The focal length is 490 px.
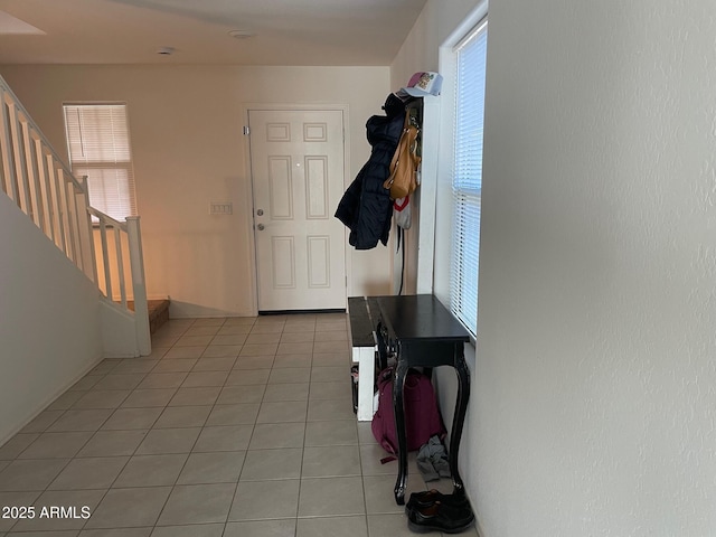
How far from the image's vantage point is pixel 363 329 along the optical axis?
2.75 meters

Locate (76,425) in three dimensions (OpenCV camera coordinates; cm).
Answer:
(-157, 88, 273)

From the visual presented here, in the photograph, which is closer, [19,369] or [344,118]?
[19,369]

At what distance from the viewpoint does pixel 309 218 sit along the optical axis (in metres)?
4.69

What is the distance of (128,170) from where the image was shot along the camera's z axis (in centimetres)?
451

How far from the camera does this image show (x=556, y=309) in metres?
1.17

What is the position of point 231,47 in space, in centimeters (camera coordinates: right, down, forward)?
(-97, -168, 372)

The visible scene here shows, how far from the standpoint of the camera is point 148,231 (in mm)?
4590

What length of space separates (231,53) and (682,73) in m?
3.78

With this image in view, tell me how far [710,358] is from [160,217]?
15.0 feet

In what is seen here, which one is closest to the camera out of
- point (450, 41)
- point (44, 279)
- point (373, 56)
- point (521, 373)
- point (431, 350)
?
point (521, 373)

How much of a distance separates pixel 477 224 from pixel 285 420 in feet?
5.04

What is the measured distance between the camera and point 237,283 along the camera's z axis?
4758mm

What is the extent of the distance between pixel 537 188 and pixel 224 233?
3798mm

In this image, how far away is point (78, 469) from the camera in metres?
2.32

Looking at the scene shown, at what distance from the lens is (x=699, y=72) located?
0.71 metres

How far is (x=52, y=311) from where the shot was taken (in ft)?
10.0

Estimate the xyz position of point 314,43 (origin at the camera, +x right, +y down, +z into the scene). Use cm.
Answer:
(-32, -167, 361)

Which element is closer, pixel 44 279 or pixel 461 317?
pixel 461 317

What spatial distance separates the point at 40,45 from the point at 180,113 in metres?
1.12

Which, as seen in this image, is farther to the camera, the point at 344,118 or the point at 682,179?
the point at 344,118

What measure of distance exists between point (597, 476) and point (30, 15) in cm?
365

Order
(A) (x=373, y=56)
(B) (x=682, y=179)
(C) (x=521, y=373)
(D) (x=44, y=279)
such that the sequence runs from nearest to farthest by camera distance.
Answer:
1. (B) (x=682, y=179)
2. (C) (x=521, y=373)
3. (D) (x=44, y=279)
4. (A) (x=373, y=56)
